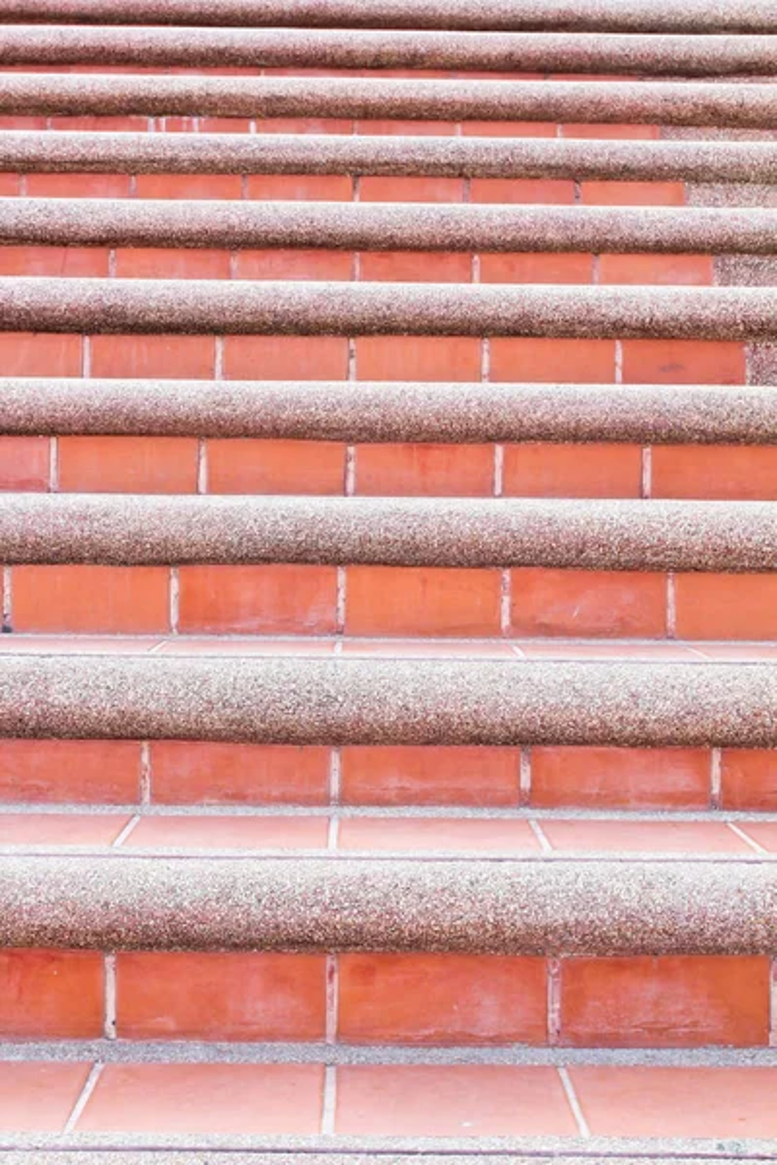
Q: Tell me how long the red brick @ [441, 998] is, end to end.
A: Approx. 20 cm
Q: What's the straight distance from the brick @ [220, 997] over to the red brick @ [441, 998]?
A: Approx. 21 cm
Q: Work out how far the red brick @ [441, 998] is from the camera's viewpoint.
A: Approx. 148 cm
Q: For this image, determine the depth of the brick @ [220, 997].
A: Approx. 148 cm
